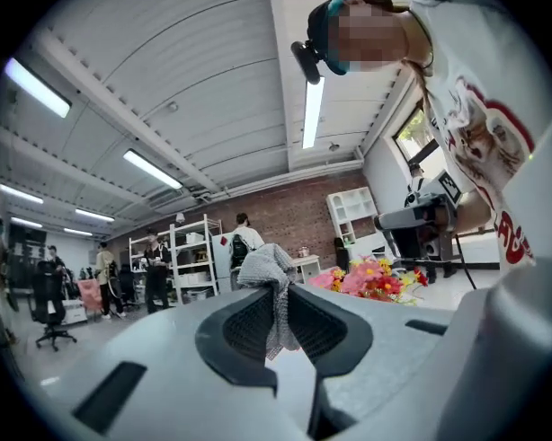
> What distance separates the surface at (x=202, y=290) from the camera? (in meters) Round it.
That's 2.5 m.
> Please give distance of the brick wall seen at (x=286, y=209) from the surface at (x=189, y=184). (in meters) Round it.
Straight line: 2.5 m.
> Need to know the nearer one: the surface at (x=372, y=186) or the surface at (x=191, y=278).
I'd say the surface at (x=191, y=278).
